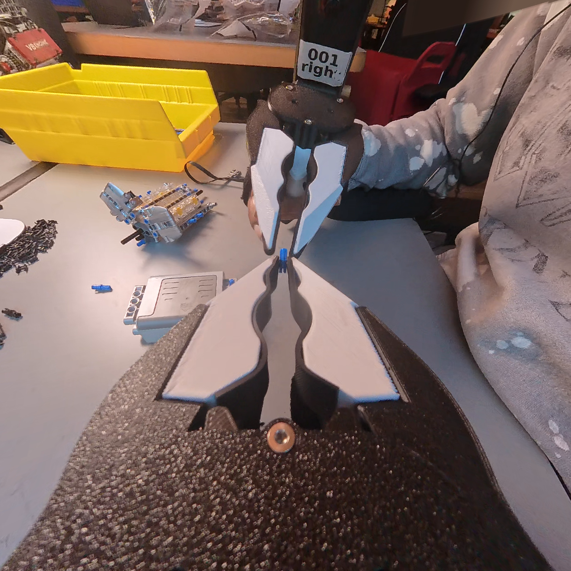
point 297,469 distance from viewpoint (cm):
5
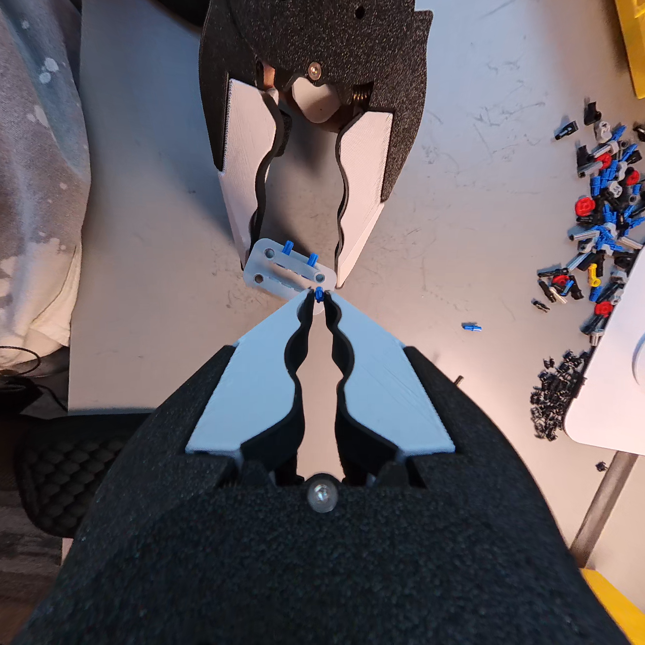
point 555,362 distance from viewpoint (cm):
28
